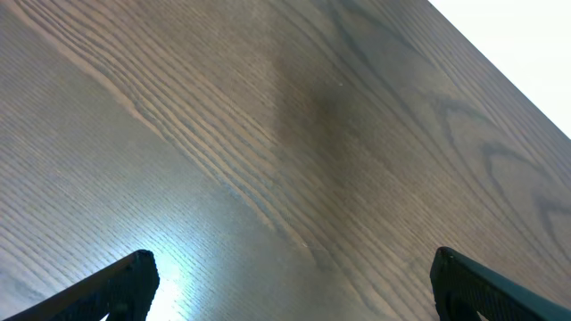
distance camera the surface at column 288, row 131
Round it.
Seen from the camera, the surface at column 288, row 131 lies at a depth of 13 inches.
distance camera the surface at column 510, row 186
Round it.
Seen from the camera, the surface at column 510, row 186 lies at a depth of 15 inches.
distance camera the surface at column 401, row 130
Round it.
Seen from the camera, the surface at column 401, row 130 lies at a depth of 14 inches.
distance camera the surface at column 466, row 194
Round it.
Seen from the camera, the surface at column 466, row 194 lies at a depth of 15 inches.
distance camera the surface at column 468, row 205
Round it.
Seen from the camera, the surface at column 468, row 205 lies at a depth of 15 inches.
